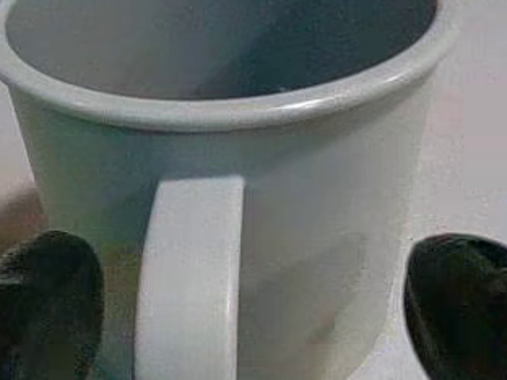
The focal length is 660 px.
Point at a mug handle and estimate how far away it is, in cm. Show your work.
Location: (190, 327)
Opposite edges: (135, 339), (236, 338)
Apparent size = sqrt((236 - 135)^2 + (339 - 338)^2) = 101 px
Real size: about 1.2 cm
Distance from the camera = focal length * real size / apparent size = 660 * 1.2 / 101 = 7.8 cm
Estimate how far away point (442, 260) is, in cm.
9.1
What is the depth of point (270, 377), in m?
0.13
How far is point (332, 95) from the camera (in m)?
0.09
